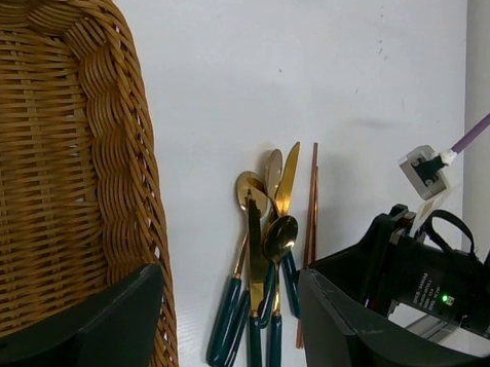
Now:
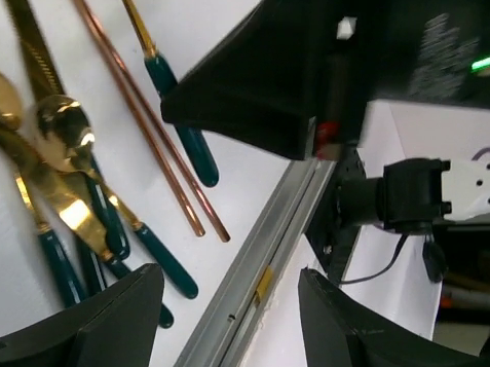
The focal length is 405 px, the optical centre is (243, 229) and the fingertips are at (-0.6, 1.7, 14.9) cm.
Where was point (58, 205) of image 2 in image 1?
[252, 268]
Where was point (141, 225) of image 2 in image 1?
[278, 315]
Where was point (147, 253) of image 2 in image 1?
[269, 337]
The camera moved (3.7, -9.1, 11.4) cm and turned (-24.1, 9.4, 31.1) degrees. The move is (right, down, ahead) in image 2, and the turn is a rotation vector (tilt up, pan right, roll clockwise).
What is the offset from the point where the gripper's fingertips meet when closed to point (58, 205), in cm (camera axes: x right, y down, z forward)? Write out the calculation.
Same point in image 1: (252, 268)
Lens distortion: small
Without the rotation = (252, 268) rotated by (24.1, -9.4, -31.1) degrees = (159, 108)
Disparity in x = 159 - 58 = 101 px
Pixels from centre = 159 - 243 = -84 px
Depth = (focal length × move right - pixels from centre × move ahead) / disparity = (405 × 3.7 - (-84) × 11.4) / 101 = (1498.5 - (-957.6)) / 101 = 2456.1 / 101 = 24.3 cm
Right of the camera ≈ -11.3 cm
Down from the camera ≈ -1.5 cm
From the fingertips = (right, down, depth) - fingertips = (-11.3, -1.5, 24.3) - (-0.6, 1.7, 14.9) = (-10.7, -3.2, 9.4) cm
Between the fingers? no
